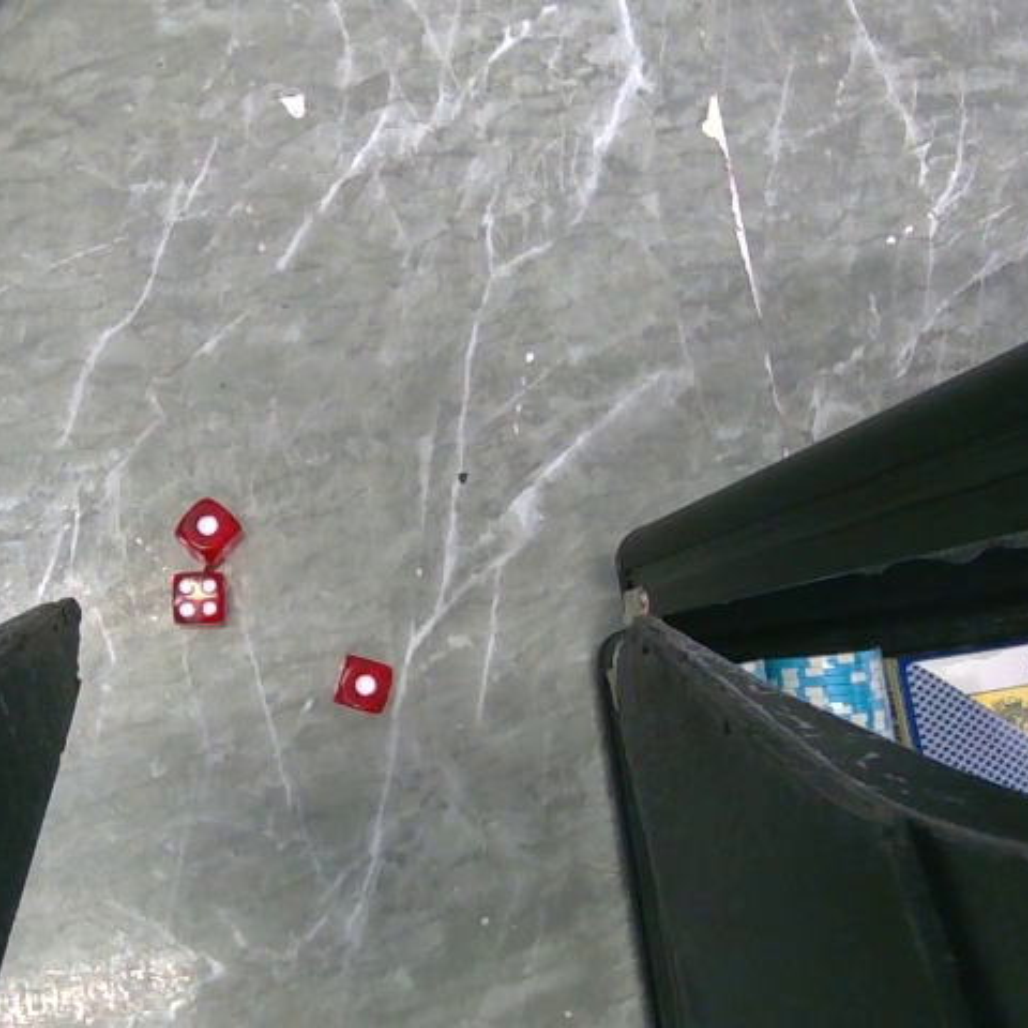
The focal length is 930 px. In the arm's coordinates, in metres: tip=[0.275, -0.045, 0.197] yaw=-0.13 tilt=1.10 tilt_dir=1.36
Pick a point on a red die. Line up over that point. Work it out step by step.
Red die: pixel (363, 690)
Where the gripper would land: (286, 672)
Error right in the picture: about 0.025 m
Error up in the picture: about -0.007 m
Picture right, in the arm's axes = (cos(yaw), sin(yaw)) = (cos(-0.13), sin(-0.13)) = (0.992, -0.130)
Picture up, in the arm's axes = (-sin(yaw), cos(yaw)) = (0.130, 0.992)
Move = error right * picture right + error up * picture up = 0.025 * (0.992, -0.130) + (-0.007) * (0.130, 0.992) = (0.024, -0.010) m
Target = tip + move = (0.275, -0.045) + (0.024, -0.010) = (0.299, -0.055) m
Distance to move = sqrt(0.024^2 + (-0.010)^2) = 0.026 m
Lined up to begin with (within 0.02 m)? 0.026 >= 0.02, so no
